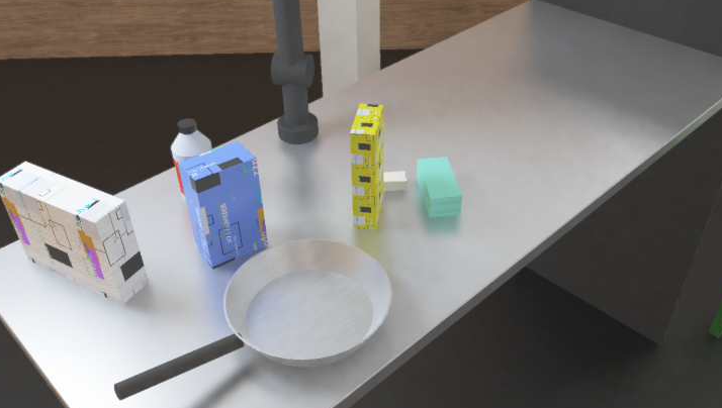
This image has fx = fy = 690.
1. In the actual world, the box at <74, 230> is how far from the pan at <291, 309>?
I get 0.33 m.
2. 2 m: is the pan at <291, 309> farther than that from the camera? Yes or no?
no
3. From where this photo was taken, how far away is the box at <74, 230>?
Looks like 0.98 m.
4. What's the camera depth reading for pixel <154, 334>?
0.99 m or so.
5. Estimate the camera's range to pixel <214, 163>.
About 1.02 m.
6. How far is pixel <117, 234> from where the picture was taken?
0.98 m, roughly.
